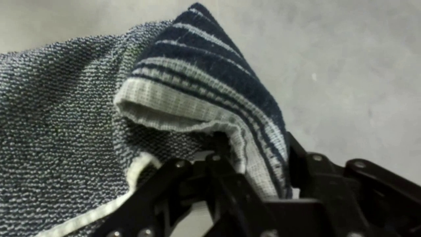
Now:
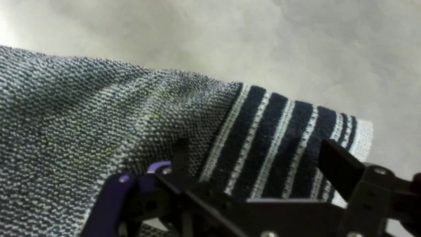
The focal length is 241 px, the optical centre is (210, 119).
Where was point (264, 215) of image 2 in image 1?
on the gripper
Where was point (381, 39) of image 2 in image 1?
out of view
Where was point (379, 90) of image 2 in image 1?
out of view
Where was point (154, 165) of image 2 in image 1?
moved
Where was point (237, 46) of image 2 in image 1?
out of view
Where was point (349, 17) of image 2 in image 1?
out of view
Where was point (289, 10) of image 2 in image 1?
out of view
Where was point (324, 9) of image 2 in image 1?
out of view
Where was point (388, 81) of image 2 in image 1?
out of view
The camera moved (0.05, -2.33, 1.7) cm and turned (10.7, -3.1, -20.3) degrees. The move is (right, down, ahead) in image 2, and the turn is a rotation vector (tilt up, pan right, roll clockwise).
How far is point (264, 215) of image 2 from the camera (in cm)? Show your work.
Match in image 1: it moves with the camera, so can't triangulate
Depth ≈ 8.2 cm
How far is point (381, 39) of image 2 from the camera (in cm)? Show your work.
Match in image 1: out of view, so can't triangulate
Depth ≈ 33.1 cm
